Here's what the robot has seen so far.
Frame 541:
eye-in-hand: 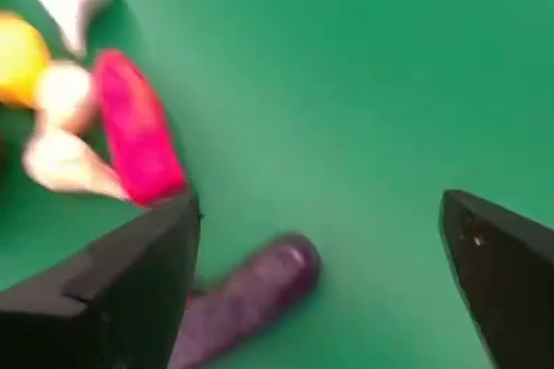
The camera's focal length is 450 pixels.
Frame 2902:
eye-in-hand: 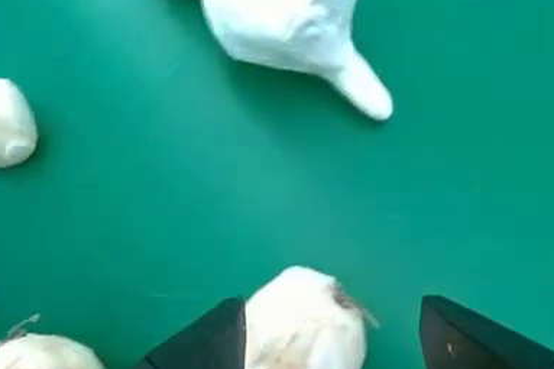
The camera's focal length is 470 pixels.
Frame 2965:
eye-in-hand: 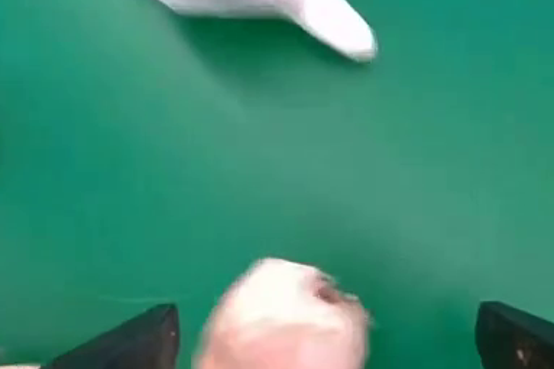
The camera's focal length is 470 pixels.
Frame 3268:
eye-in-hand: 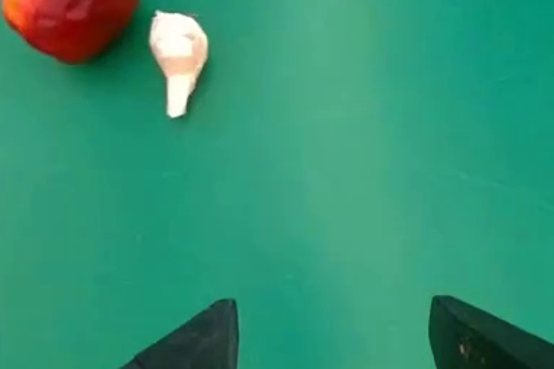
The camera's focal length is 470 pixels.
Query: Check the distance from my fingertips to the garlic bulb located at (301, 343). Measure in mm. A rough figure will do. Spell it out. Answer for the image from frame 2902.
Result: eighteen millimetres
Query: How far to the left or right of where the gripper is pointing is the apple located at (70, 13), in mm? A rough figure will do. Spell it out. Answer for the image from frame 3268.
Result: left by one hundred forty-six millimetres
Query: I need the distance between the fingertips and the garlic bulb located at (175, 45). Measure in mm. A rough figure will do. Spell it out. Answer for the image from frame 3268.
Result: two hundred seventy millimetres
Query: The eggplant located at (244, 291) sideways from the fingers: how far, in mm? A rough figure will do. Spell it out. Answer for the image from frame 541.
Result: left by twenty-six millimetres
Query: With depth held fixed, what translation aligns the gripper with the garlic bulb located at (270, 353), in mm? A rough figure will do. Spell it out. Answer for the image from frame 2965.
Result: left by thirteen millimetres, then down by six millimetres
